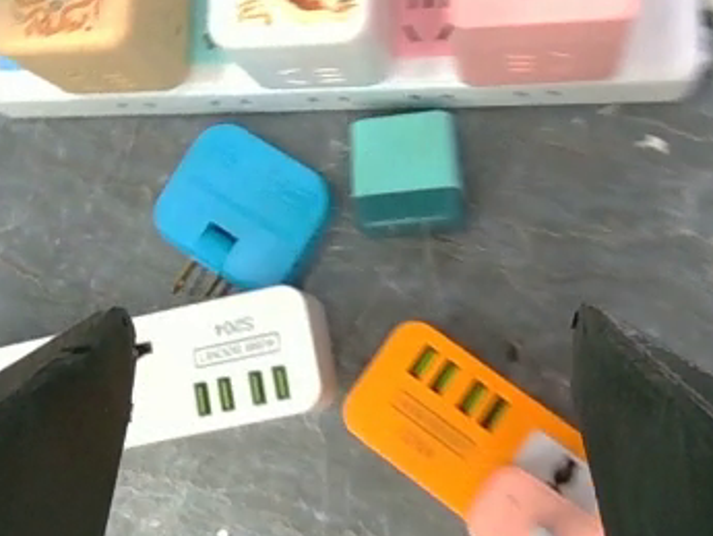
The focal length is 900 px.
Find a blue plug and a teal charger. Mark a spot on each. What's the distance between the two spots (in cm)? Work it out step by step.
Blue plug: pixel (244, 201), depth ~ 36.5 cm
Teal charger: pixel (410, 199), depth ~ 34.4 cm
Offset across the image ~ 6.6 cm
Depth offset = 36.5 - 34.4 = 2.1 cm
Total distance = sqrt(offset across the image**2 + depth offset**2) = sqrt(6.6**2 + 2.1**2) = 6.9 cm
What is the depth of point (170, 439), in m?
0.369
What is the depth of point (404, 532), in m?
0.347
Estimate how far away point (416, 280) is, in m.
0.364
